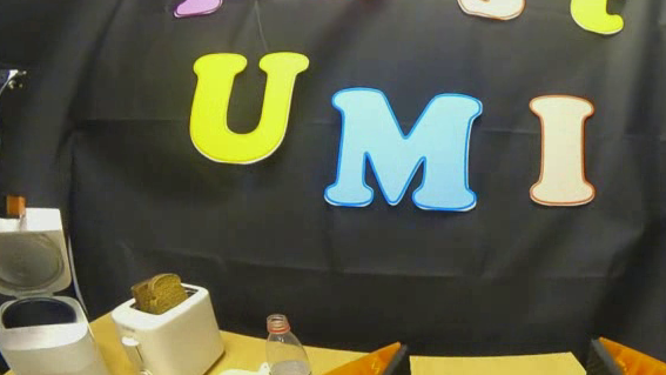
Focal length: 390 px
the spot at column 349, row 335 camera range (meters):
0.868
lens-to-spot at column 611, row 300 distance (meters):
0.688
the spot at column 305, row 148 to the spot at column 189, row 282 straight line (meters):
0.548
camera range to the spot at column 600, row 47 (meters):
0.747
